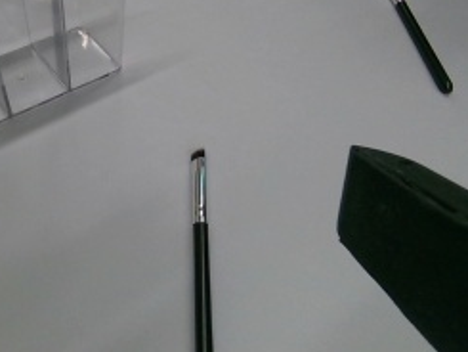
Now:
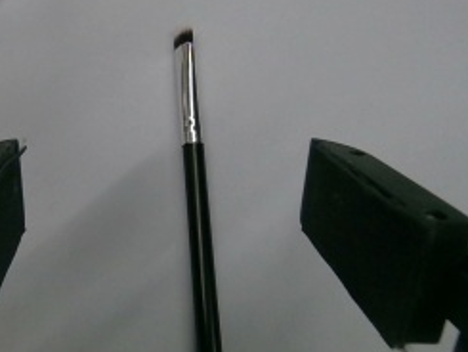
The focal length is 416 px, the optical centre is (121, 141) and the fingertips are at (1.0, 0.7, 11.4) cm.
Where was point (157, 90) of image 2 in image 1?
[178, 187]
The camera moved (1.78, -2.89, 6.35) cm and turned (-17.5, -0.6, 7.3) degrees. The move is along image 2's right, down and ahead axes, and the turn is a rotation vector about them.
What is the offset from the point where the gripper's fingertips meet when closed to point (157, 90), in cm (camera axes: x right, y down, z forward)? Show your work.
Same point in image 1: (178, 187)
Lens distortion: small
Corrected for the turn = (178, 187) rotated by (17.5, 0.6, -7.3) degrees = (181, 51)
Disparity in y = 51 − 90 = -39 px
Pixels from centre = 51 − 141 = -90 px
Depth = (focal length × move down − pixels from centre × move ahead) / disparity = (416 × (-2.89) − (-90) × 6.35) / (-39) = (-1202.24 − (-571.5)) / (-39) = -630.74 / (-39) = 16.2 cm
Right of the camera = (x − centre x) × depth / focal length = (157 − 121) × 16.2 / 416 = 1.4 cm
Down from the camera = (y − centre y) × depth / focal length = (90 − 141) × 16.2 / 416 = -2.0 cm
Offset = (right, down, depth) − fingertips = (1.4, -2.0, 16.2) − (1.0, 0.7, 11.4) = (0.4, -2.7, 4.8) cm
Would the fingertips close on that exact spot? no
